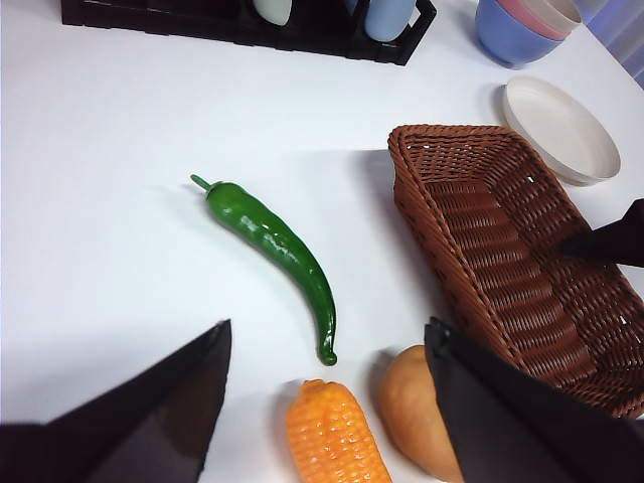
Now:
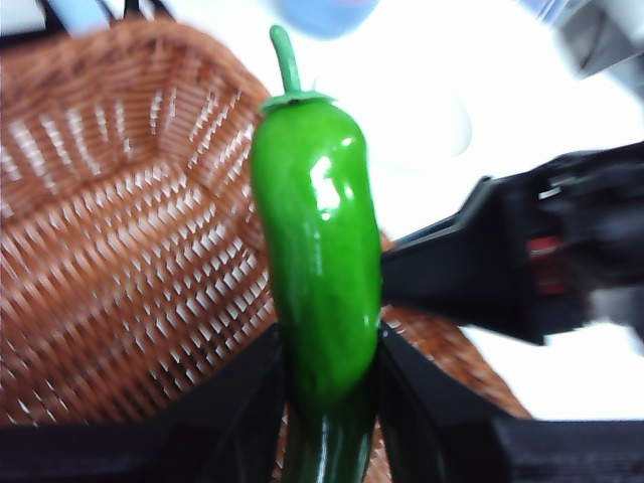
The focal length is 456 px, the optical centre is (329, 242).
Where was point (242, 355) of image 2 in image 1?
on the gripper
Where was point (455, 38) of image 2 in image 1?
[597, 95]
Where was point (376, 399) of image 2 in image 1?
on the gripper
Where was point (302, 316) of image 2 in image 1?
moved
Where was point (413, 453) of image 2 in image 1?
on the gripper
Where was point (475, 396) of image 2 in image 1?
on the gripper
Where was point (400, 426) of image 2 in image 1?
on the gripper
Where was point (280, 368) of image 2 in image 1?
on the gripper
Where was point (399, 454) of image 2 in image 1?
on the gripper
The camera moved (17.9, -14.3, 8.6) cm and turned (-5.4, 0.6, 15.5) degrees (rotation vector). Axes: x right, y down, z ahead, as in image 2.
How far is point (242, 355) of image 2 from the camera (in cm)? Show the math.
Same point in image 1: it moves with the camera, so can't triangulate
Estimated depth: about 10.6 cm
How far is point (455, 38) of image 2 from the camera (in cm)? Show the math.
Same point in image 1: (597, 95)
Lens distortion: small
With the camera's turn undone = (597, 95) rotated by (5.4, -0.6, -15.5) degrees = (545, -22)
Parallax in x = 545 - 455 = 90 px
Pixels from centre = 545 - 329 = 216 px
Depth = (focal length * move right - pixels from centre * move ahead) / parallax = (456 * 17.9 - 216 * 8.6) / 90 = (8162.4 - 1857.6) / 90 = 6304.8 / 90 = 70.1 cm
